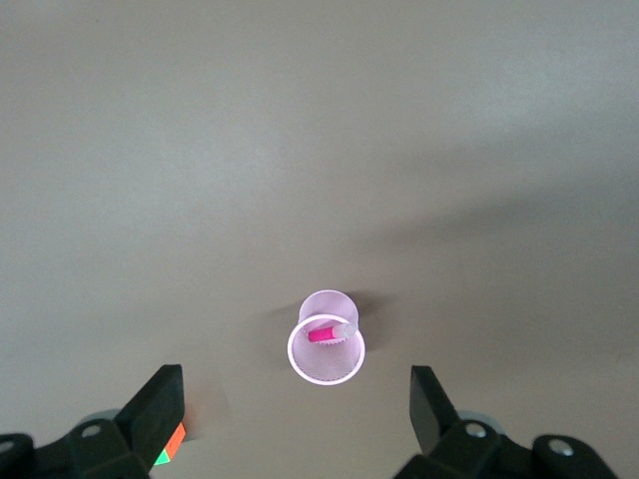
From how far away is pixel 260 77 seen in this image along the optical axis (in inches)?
19.39

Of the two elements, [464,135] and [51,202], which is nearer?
[464,135]

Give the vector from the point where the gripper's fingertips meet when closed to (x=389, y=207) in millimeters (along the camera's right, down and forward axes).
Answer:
(100, -111, 351)

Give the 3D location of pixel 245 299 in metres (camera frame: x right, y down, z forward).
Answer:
(-0.111, 0.080, 0.553)

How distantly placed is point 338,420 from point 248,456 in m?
0.158

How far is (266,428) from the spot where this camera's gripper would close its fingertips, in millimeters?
489

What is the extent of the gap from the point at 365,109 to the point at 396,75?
0.182 feet

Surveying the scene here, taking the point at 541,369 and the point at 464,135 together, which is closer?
the point at 464,135

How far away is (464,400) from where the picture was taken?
1.850ft

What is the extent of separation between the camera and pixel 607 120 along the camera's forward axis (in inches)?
18.84

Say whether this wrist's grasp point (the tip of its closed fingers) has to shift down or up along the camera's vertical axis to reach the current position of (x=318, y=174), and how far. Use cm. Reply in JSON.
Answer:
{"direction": "up", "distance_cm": 15.4}

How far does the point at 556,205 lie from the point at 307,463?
523 millimetres

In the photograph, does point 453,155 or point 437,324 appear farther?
point 437,324

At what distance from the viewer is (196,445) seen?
23.85 inches

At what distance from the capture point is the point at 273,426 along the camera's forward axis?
591 mm

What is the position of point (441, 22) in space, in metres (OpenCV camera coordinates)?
(0.145, -0.270, 0.468)

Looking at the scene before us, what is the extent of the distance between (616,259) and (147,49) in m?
0.675

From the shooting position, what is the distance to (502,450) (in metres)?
0.101

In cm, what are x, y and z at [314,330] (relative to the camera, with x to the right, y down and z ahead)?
(-1.2, 12.1, 53.8)

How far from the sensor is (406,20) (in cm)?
47.0

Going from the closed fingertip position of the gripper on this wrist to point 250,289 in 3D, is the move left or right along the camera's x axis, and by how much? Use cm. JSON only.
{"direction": "left", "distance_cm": 9.2}

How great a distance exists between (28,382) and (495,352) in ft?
2.331

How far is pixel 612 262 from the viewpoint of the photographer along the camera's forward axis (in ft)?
1.682

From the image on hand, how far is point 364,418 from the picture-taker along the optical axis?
579mm

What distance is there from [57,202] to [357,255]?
429mm
